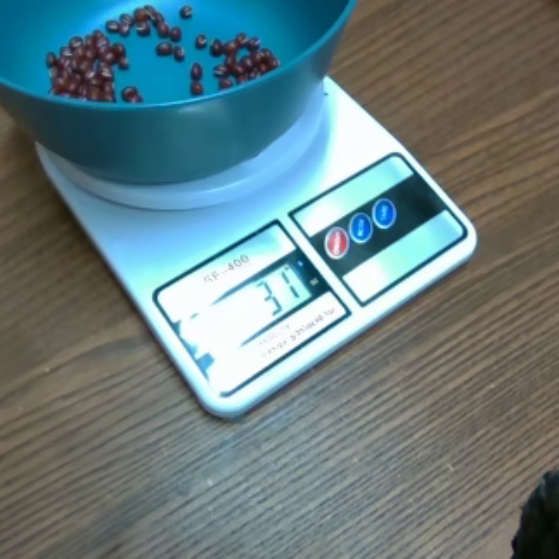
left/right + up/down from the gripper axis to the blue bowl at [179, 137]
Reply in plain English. To center the blue bowl at [179, 137] on the tool axis, the gripper moves 0.029 m to the left and 0.041 m up.
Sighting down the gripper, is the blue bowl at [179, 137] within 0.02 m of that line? no
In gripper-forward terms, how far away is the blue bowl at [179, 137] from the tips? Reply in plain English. Counting only the direction the gripper points, the blue bowl at [179, 137] is ahead of the jaw tips by 0.133 m.
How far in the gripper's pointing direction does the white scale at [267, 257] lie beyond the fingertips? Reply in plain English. In the pointing direction, the distance still to close between the jaws and the white scale at [267, 257] is 0.164 m.
